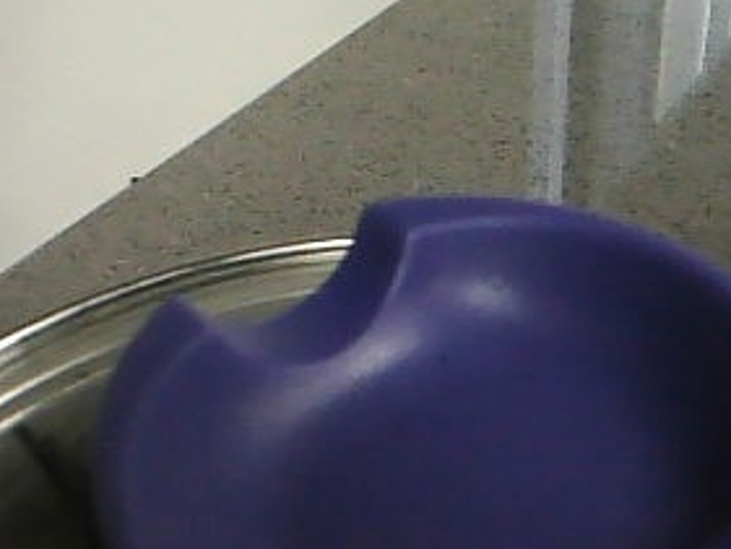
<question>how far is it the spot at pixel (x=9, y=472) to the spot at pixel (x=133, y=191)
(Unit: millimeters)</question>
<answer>roughly 321 mm</answer>
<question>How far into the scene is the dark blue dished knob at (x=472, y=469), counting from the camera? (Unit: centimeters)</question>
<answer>It's roughly 9.9 cm from the lens.</answer>
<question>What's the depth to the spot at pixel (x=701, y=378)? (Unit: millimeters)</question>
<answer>The camera is 101 mm from the spot at pixel (x=701, y=378).</answer>
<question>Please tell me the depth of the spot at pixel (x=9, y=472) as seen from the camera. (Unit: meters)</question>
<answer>I'd estimate 0.181 m.</answer>
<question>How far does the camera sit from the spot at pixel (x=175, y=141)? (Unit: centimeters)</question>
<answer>Its depth is about 51.2 cm.</answer>
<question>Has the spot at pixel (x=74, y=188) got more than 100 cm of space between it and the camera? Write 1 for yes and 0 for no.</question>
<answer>0</answer>
